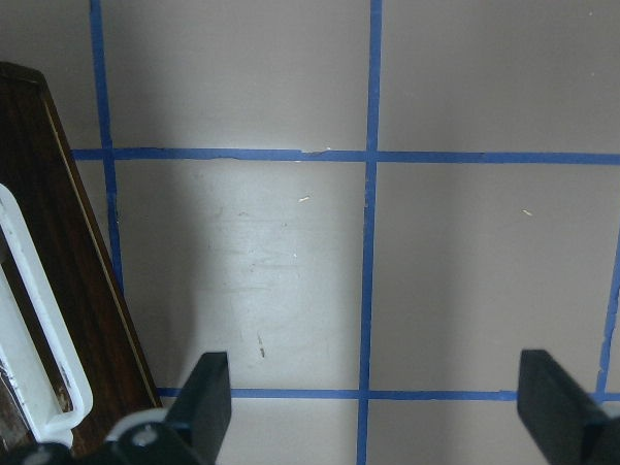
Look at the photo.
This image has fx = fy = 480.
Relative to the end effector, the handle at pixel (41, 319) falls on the left.
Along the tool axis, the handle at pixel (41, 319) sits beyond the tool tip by 13cm.
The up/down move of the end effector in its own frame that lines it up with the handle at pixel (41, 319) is 3cm down.
